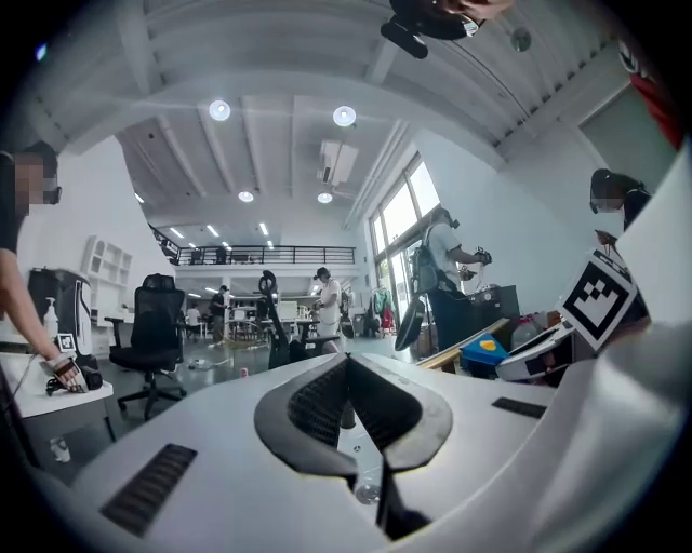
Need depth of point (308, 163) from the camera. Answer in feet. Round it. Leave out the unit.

17

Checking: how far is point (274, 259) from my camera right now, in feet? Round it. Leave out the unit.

21

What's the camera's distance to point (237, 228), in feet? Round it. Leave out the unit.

20

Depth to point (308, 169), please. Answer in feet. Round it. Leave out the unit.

17

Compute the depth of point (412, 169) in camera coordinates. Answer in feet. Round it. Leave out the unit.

13

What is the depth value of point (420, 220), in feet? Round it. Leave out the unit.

12

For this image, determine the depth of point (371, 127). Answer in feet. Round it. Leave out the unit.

13

